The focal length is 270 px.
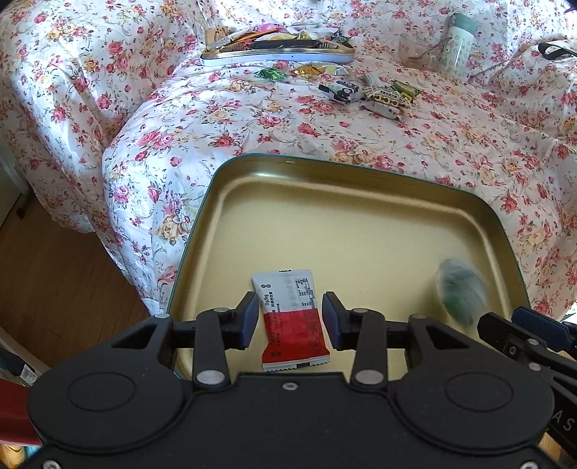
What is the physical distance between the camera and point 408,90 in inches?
14.29

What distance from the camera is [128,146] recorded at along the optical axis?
11.38 inches

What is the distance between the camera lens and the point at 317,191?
0.267 m

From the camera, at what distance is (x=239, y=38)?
42.0 centimetres

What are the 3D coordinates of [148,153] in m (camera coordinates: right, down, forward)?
(-0.173, -0.098, 0.282)

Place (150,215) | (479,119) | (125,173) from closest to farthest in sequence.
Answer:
(125,173) → (150,215) → (479,119)

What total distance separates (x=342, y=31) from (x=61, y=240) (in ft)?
4.389

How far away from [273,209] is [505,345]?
0.218 m

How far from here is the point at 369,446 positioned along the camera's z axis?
0.126 ft

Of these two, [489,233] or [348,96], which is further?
[348,96]

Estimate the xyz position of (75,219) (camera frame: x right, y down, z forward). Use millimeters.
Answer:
(-533, -40, 507)

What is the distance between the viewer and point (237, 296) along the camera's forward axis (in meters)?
0.203

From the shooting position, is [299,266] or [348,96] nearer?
[299,266]

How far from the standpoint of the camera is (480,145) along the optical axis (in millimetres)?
319

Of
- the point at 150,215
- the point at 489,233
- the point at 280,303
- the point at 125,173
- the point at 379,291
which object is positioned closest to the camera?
the point at 280,303

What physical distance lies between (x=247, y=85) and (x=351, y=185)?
0.810 ft

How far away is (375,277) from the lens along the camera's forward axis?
22.4 centimetres

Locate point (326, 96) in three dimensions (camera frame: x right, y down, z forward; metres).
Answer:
(0.052, -0.205, 0.359)

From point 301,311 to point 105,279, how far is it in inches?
37.01

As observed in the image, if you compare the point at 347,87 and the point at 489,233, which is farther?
the point at 347,87

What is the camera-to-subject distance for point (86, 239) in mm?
905

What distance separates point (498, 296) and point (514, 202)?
0.440 feet

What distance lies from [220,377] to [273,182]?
8.88 inches
